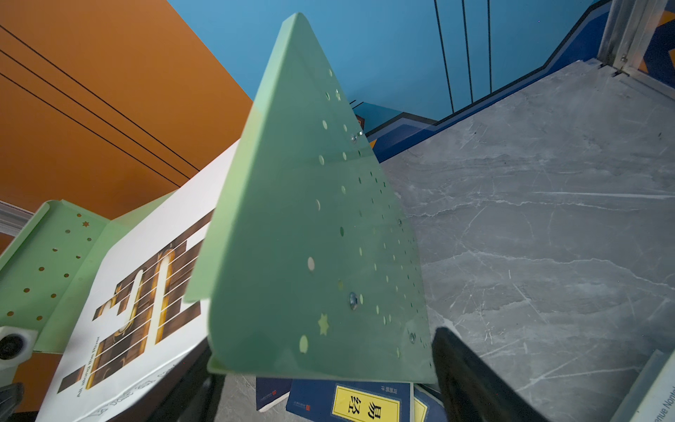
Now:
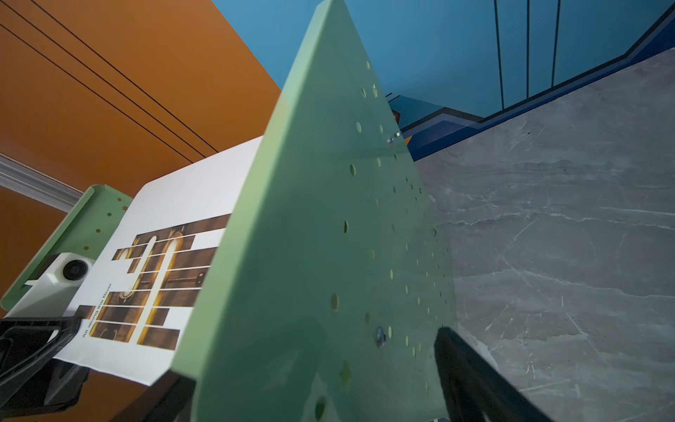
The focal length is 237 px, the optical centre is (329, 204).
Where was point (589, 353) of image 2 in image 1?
[532, 314]
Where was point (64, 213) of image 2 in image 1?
[11, 239]
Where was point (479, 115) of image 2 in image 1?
[433, 118]
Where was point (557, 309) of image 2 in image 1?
[506, 282]
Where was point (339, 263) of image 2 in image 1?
[311, 233]
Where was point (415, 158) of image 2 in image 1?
[380, 160]
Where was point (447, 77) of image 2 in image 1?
[403, 85]
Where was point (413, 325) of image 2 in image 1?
[382, 297]
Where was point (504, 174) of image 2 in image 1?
[458, 169]
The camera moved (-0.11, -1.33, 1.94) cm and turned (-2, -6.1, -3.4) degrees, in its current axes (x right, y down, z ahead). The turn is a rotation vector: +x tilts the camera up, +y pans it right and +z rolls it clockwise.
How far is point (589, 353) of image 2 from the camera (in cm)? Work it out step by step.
Match in image 1: (532, 314)
Lens distortion: small, but non-square pixels can throw off triangulation
Estimated depth ≈ 25.2 cm
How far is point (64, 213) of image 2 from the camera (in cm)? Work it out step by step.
Match in image 1: (11, 239)
Lens distortion: small
Corrected for the turn = (11, 239) rotated by (2, 6.1, 3.4) degrees = (73, 211)
Disparity in x = 73 - 64 = 9 px, too small to triangulate
Estimated depth ≈ 59.5 cm
